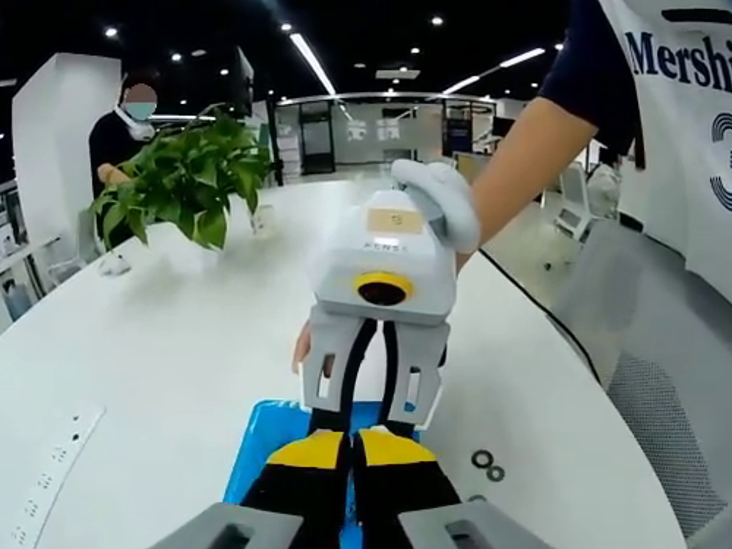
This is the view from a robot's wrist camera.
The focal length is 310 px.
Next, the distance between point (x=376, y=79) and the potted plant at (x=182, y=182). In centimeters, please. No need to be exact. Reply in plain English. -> 565 centimeters
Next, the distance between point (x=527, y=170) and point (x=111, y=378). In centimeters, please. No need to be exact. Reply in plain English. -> 55 centimeters
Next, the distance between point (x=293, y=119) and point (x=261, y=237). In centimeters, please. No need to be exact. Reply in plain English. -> 519 centimeters
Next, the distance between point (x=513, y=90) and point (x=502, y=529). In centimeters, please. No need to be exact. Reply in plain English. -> 661 centimeters
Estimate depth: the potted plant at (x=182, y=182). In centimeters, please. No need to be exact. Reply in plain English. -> Its depth is about 46 centimeters.
